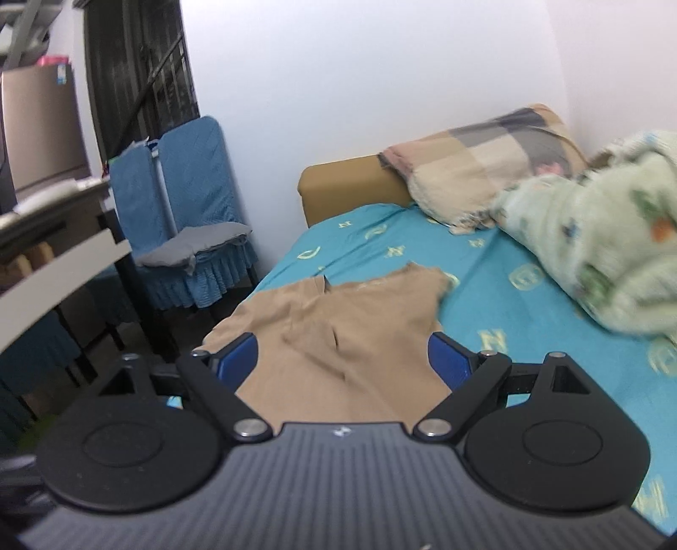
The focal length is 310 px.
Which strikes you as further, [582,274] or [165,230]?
[165,230]

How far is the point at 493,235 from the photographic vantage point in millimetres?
714

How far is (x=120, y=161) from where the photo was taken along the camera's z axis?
129.8 centimetres

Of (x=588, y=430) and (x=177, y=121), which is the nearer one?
(x=588, y=430)

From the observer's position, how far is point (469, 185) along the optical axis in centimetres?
82.1

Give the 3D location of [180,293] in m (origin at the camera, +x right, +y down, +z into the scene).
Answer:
(-0.596, 0.119, 1.030)

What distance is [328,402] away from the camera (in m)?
0.35

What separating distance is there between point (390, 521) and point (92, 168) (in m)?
2.23

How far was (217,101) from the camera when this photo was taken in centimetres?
117.0

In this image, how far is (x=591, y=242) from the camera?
0.35 meters

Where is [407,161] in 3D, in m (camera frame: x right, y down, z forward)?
(0.196, -0.307, 0.922)

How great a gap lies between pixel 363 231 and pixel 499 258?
1.282 ft

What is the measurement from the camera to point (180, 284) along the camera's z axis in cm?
100.8

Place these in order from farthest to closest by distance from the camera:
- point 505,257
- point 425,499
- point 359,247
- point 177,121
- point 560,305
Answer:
point 177,121
point 359,247
point 505,257
point 560,305
point 425,499

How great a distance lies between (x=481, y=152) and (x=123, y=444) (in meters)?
1.01

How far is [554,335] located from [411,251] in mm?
396

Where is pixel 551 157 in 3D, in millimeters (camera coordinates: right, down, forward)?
(664, -332, 809)

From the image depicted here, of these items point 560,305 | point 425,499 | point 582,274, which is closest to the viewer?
point 425,499

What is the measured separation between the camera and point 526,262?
1.928ft

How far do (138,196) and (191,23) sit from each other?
90.3cm

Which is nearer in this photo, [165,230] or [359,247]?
[359,247]

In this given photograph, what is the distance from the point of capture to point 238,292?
1.55 metres

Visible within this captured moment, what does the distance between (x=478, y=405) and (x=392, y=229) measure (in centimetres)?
81.3
